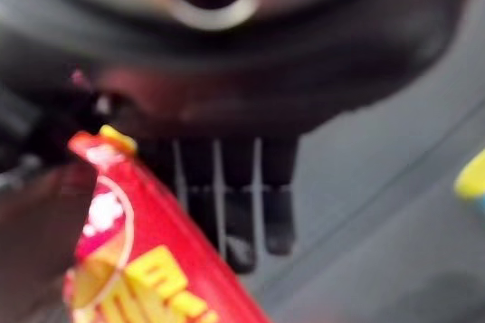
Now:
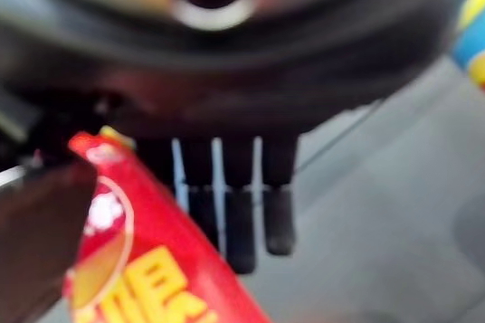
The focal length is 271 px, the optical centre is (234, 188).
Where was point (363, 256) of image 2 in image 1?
[433, 288]
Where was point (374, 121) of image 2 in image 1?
[435, 184]
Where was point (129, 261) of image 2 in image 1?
moved
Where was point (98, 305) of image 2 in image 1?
moved
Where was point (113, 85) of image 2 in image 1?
on the gripper
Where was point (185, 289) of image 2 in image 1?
moved
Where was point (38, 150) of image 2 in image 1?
on the gripper
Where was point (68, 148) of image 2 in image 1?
on the gripper
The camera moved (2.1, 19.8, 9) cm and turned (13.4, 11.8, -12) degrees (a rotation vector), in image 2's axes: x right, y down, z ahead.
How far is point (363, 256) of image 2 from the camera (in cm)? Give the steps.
In image 1: (433, 288)
Lens distortion: small
With the camera's turn undone = (433, 288) rotated by (-13.4, -11.8, 12) degrees = (347, 387)
Disparity in y = 387 - 256 = 131 px
Pixels from centre = 387 - 188 = 199 px
Depth = (focal length · move down - pixels from centre · move ahead) / disparity = (271 · 19.8 - 199 · 9) / 131 = (5365.8 - 1791) / 131 = 3574.8 / 131 = 27.3 cm
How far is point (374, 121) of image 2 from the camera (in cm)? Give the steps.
In image 1: (435, 184)
Lens distortion: small
With the camera's turn undone = (435, 184) rotated by (-13.4, -11.8, 12) degrees = (356, 278)
Disparity in y = 278 - 121 = 157 px
Pixels from centre = 278 - 188 = 90 px
Depth = (focal length · move down - pixels from centre · move ahead) / disparity = (271 · 19.8 - 90 · 9) / 157 = (5365.8 - 810) / 157 = 4555.8 / 157 = 29.0 cm
